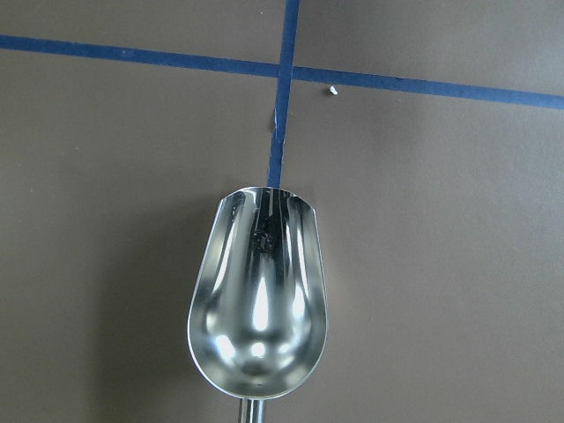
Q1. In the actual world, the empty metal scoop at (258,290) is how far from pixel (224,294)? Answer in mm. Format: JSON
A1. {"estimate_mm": 25}

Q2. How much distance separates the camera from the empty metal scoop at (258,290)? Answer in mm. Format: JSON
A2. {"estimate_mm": 297}

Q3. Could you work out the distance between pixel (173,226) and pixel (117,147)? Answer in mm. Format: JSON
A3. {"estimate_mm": 74}

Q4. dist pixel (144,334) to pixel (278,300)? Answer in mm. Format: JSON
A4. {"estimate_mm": 113}

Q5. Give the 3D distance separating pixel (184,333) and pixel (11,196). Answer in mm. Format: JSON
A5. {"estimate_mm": 170}

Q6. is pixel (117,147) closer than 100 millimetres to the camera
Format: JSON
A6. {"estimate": false}

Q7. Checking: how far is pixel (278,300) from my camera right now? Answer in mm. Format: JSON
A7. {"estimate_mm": 299}

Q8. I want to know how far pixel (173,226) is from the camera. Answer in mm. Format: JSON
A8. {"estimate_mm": 318}

